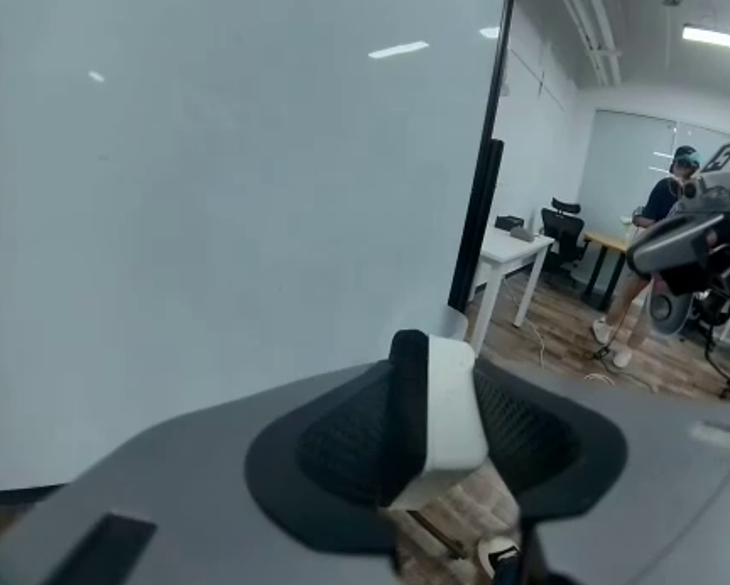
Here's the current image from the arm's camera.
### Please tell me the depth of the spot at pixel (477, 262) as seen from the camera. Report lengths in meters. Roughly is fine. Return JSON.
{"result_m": 0.35}

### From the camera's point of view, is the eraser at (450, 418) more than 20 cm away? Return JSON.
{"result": false}

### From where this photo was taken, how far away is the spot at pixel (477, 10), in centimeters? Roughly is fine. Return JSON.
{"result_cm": 15}

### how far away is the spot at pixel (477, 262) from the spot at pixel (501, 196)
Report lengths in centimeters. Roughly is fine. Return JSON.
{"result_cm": 198}

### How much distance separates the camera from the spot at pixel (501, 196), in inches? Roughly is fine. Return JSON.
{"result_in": 74}

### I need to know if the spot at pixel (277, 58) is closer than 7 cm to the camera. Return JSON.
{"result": false}

